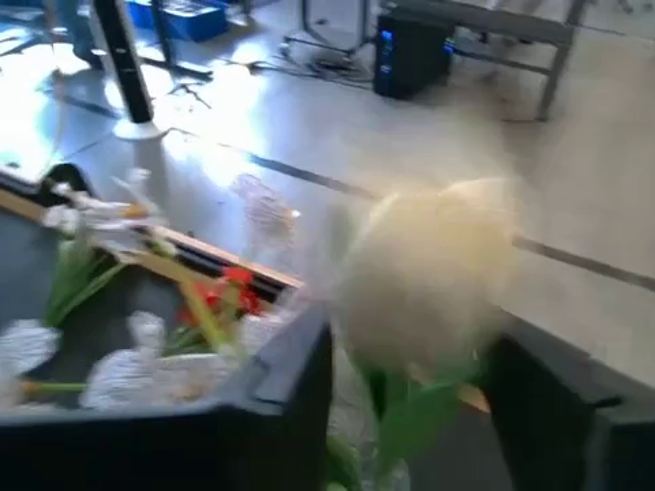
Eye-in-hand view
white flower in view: 1
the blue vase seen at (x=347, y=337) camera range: not in the image
